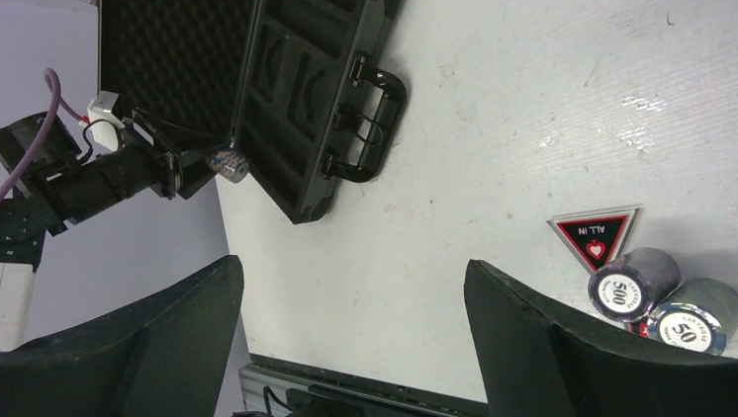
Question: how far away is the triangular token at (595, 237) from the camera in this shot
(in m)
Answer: 0.351 metres

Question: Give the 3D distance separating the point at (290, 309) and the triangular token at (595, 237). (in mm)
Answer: 509 millimetres

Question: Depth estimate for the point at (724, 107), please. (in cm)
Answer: 28.7 centimetres

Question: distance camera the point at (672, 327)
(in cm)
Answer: 26.8 centimetres

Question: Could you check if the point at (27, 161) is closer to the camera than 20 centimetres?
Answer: No

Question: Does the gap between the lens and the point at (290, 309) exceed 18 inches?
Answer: Yes

